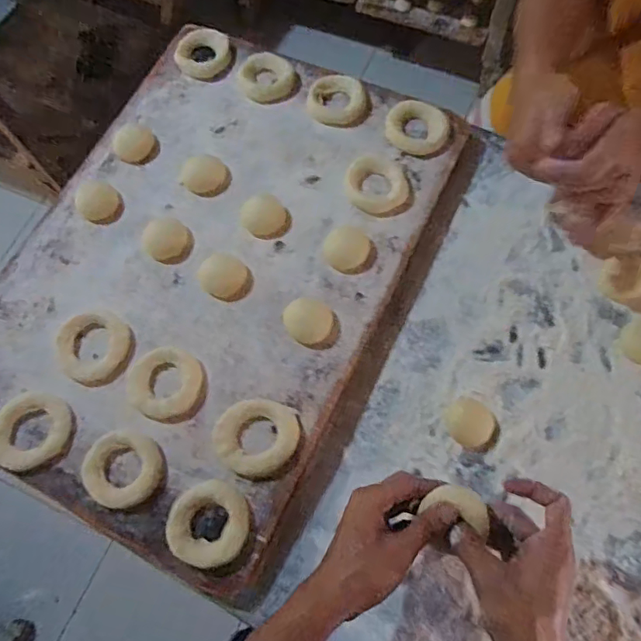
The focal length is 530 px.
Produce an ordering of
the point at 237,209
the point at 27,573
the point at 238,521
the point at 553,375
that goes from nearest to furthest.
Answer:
the point at 238,521 → the point at 553,375 → the point at 237,209 → the point at 27,573

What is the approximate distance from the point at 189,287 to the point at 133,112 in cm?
26.2

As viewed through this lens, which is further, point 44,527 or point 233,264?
point 44,527

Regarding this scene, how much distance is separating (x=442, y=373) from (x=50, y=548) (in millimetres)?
1491

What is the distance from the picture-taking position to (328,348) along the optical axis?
1.855 ft

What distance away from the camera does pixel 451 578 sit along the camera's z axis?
50.0 centimetres

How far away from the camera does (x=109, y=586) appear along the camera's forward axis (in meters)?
1.441

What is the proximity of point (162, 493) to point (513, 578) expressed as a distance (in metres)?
0.335

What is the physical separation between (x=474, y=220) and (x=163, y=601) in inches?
53.99

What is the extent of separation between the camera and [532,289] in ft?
1.958

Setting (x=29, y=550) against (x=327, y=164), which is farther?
(x=29, y=550)

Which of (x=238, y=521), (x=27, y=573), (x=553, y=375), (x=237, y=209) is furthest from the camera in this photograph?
(x=27, y=573)

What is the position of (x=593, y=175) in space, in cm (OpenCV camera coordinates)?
(24.1, -12.7, 46.4)

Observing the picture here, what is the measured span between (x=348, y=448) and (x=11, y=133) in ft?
4.757

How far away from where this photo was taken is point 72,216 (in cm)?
64.2

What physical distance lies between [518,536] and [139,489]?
350 millimetres

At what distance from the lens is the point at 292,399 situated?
1.798 ft

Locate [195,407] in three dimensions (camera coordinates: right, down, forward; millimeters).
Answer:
(-129, 91, 553)

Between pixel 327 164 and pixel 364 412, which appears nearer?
pixel 364 412

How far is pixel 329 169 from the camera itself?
637mm

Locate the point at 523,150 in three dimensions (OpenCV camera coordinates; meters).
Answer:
(0.197, -0.165, 0.512)

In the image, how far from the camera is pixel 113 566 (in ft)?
4.752

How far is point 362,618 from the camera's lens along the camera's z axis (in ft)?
1.637
